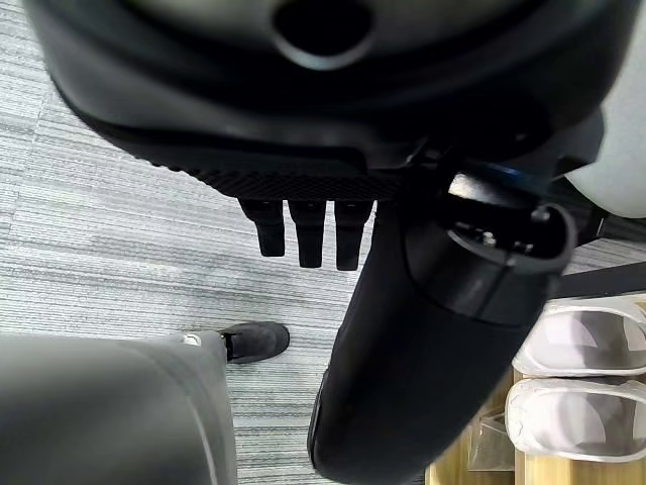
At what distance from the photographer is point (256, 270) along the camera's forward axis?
543mm

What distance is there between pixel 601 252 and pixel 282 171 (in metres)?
0.923

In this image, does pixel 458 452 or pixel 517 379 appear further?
pixel 458 452

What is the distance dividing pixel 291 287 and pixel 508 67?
532 millimetres

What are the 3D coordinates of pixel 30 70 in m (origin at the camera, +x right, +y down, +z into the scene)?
(-0.503, -0.301, 0.488)

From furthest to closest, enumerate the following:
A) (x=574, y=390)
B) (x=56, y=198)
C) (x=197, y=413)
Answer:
(x=56, y=198) → (x=574, y=390) → (x=197, y=413)

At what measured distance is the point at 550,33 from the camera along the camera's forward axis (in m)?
0.040

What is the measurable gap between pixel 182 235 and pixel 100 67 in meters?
0.527

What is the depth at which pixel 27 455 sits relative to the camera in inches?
2.83

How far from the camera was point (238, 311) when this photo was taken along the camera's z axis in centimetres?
52.7

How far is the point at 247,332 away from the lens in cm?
49.8

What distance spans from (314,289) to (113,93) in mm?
528

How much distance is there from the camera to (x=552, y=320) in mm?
319

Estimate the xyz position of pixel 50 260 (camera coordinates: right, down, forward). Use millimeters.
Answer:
(-446, 8, 473)

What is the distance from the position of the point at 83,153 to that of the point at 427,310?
642mm

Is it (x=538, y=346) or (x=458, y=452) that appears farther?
(x=458, y=452)

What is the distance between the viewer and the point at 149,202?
51.3 centimetres

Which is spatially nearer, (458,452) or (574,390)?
(574,390)

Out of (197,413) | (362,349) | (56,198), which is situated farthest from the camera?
(56,198)

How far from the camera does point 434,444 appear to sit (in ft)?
0.232

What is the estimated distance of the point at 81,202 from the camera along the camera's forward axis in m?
0.490

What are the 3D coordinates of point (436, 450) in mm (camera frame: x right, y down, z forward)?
(23, 46, 72)

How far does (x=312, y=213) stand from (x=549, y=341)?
0.306 meters
